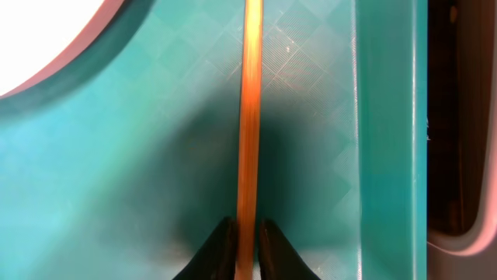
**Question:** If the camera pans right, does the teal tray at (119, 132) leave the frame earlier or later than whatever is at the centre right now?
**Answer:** earlier

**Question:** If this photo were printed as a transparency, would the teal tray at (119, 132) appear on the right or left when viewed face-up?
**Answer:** left

